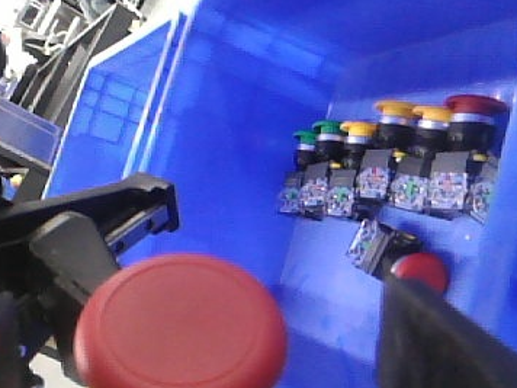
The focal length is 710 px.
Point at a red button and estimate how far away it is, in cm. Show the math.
Position in the image: (182, 337)
Edges: (74, 343), (285, 343)
Apparent size = 285 - 74 = 211 px
Physical size ≈ 3.7 cm
Depth = focal length * physical size / apparent size = 710 * 3.7 / 211 = 12.5 cm
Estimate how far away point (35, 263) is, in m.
0.204
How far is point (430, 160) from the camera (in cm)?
46.3
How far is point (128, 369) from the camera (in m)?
0.119
